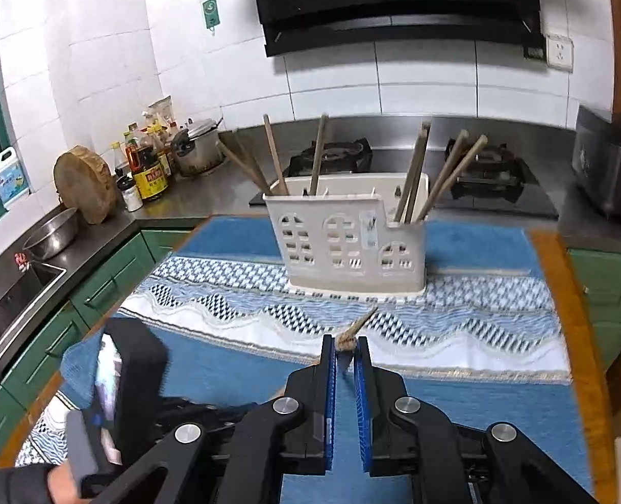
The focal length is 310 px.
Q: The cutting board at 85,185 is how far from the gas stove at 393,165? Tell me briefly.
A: Best guess: 103.8 cm.
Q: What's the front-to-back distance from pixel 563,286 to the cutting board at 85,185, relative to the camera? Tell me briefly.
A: Around 54.4 cm deeper.
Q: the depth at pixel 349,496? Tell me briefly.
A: 20.4 cm.
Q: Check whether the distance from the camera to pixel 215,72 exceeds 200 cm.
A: no
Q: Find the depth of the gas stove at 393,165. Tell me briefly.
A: Roughly 86.9 cm.
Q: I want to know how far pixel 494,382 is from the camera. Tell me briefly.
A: Maybe 25.7 cm.
